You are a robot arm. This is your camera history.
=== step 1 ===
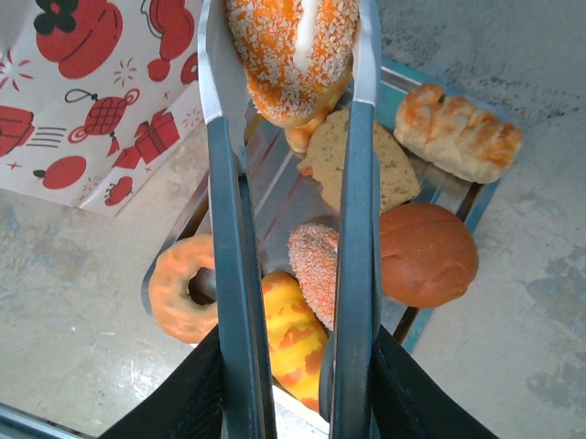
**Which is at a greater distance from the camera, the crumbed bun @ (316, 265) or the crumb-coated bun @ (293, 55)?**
The crumbed bun.

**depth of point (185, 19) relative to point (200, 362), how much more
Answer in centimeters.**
About 20.9 centimeters.

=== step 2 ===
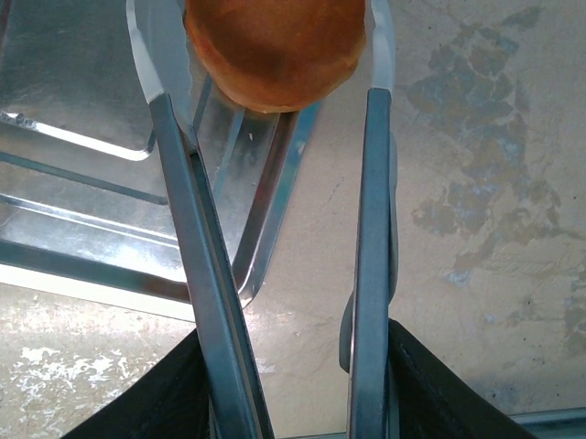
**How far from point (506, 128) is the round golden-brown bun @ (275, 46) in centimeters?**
About 19.1 centimeters.

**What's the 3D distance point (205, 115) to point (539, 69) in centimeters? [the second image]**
About 24.0 centimeters.

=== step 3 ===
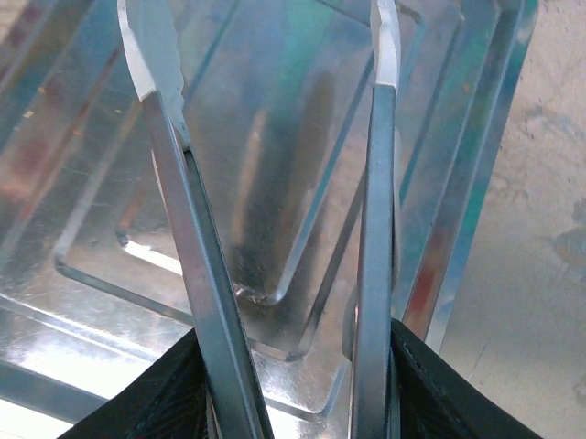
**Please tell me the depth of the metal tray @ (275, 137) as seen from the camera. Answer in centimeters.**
About 19.8 centimeters.

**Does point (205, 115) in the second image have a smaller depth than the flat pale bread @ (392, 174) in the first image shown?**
Yes.

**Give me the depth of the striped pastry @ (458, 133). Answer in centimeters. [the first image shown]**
About 31.2 centimeters.

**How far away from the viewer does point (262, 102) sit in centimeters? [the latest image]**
About 20.0 centimeters.

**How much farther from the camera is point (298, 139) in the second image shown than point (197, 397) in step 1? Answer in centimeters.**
15.9 centimeters.

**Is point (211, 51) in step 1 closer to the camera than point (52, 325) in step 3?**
Yes.

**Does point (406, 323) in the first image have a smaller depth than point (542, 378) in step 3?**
No.

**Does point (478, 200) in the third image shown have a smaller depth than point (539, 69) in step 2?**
Yes.

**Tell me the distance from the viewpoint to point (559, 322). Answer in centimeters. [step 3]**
About 20.8 centimeters.

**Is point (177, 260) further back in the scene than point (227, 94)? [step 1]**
Yes.

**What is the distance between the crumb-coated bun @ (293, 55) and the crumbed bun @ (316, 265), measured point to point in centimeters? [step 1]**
About 19.9 centimeters.

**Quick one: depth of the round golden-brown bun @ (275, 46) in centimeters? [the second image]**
About 16.3 centimeters.

